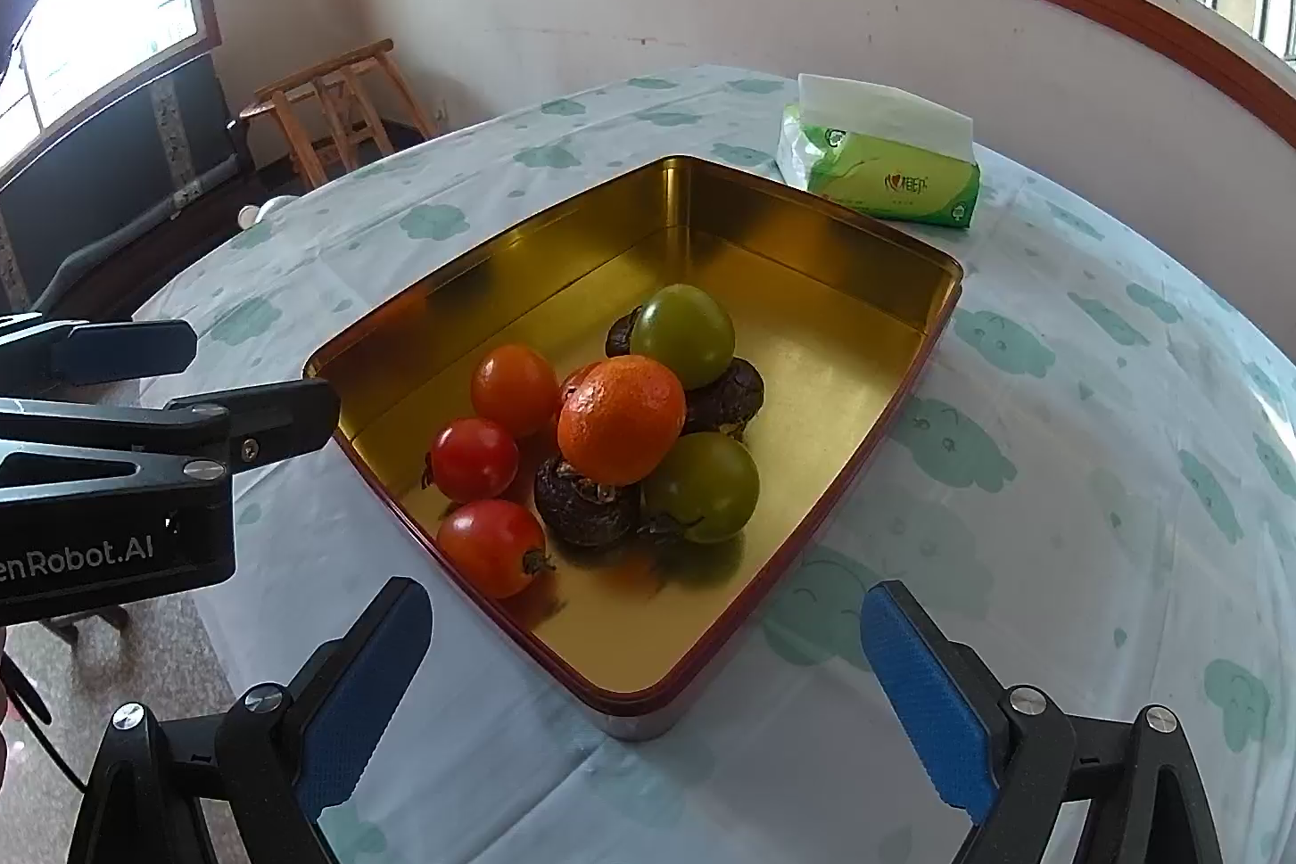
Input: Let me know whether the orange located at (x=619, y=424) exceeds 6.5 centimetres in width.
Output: no
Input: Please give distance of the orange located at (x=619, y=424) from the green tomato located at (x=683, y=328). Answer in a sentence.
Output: It's about 4.7 centimetres.
